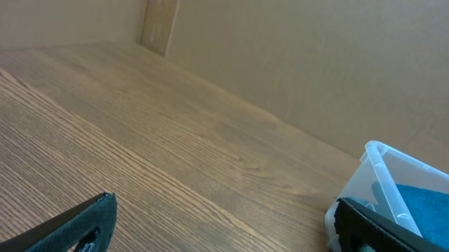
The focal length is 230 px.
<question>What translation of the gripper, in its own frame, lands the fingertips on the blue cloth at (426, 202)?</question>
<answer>22.7 cm to the right, 11.7 cm down, 12.1 cm forward.</answer>
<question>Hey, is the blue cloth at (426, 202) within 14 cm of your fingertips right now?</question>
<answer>No.</answer>
